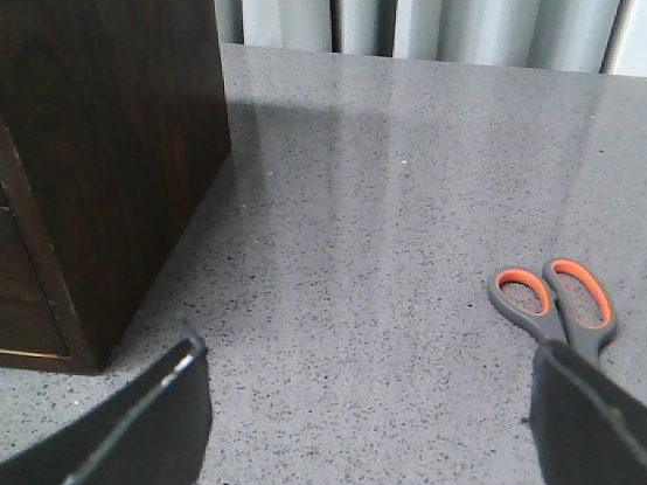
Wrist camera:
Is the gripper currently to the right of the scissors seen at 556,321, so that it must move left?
No
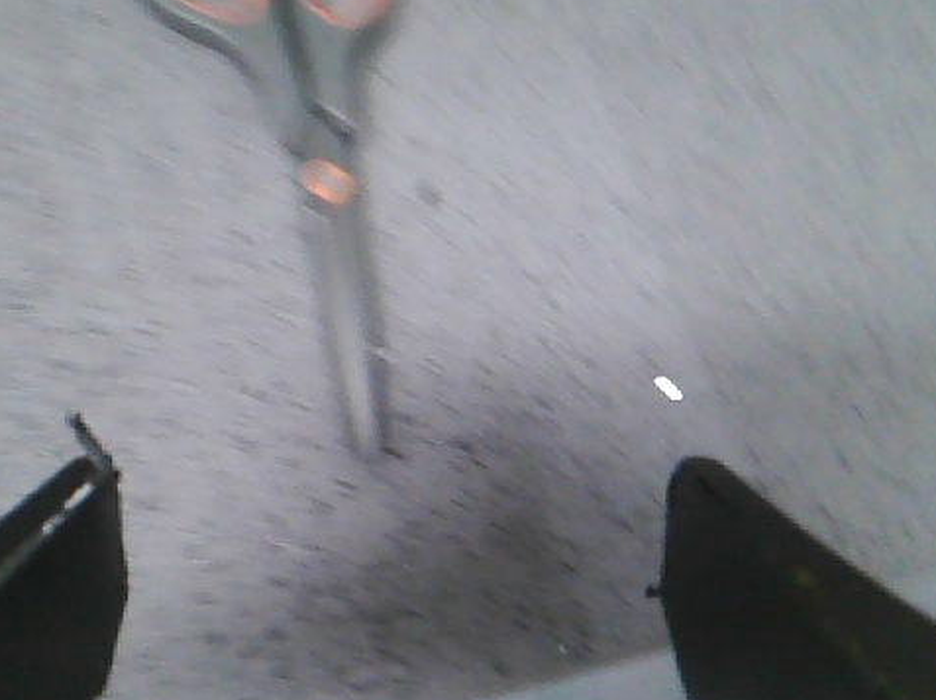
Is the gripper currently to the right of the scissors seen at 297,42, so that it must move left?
Yes
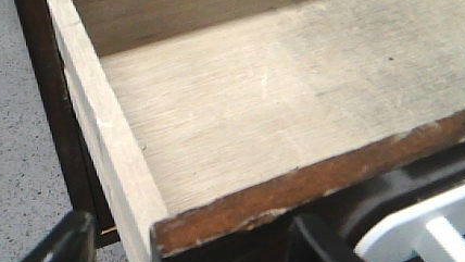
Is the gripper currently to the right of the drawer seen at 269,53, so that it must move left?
No
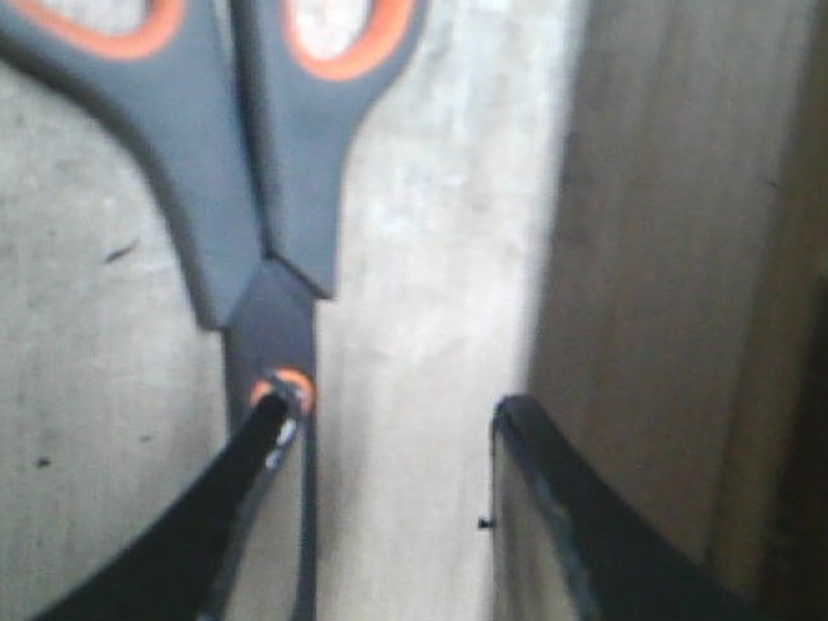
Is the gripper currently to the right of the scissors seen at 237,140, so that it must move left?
Yes
